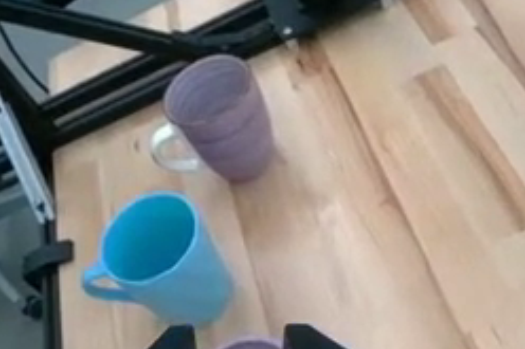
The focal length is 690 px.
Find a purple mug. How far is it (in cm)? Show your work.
Pixel: (212, 100)
Edges: (208, 166), (229, 55)
Size in the image = √((229 − 208)² + (166 − 55)²) = 113 px
True size ≈ 10.1 cm
Depth = focal length × true size / size in the image = 690 × 10.1 / 113 = 61.7 cm
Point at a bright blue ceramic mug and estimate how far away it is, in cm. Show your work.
Pixel: (193, 295)
Edges: (103, 234), (230, 277)
Size in the image = √((230 − 103)² + (277 − 234)²) = 134 px
True size ≈ 11.3 cm
Depth = focal length × true size / size in the image = 690 × 11.3 / 134 = 58.2 cm
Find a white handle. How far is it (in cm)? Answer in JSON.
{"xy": [174, 163], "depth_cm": 66.2}
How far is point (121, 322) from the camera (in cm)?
64.4
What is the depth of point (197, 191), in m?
0.695
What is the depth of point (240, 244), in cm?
63.7
